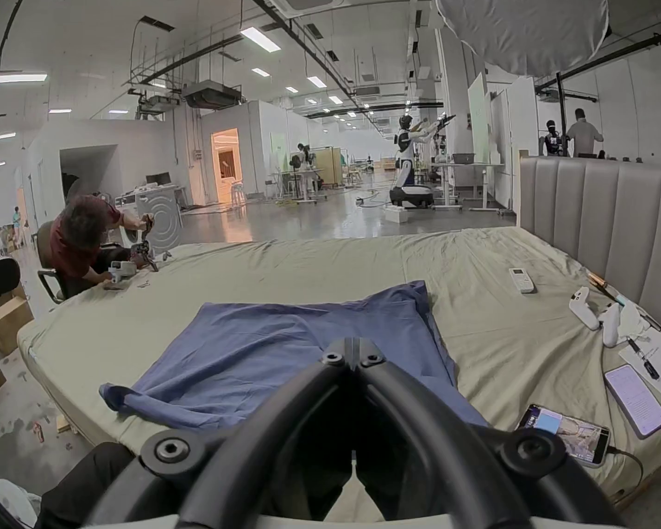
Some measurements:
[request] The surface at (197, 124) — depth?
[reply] 6.79 m.
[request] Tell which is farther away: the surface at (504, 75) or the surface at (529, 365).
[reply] The surface at (504, 75).
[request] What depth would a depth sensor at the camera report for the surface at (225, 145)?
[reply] 7.09 m.
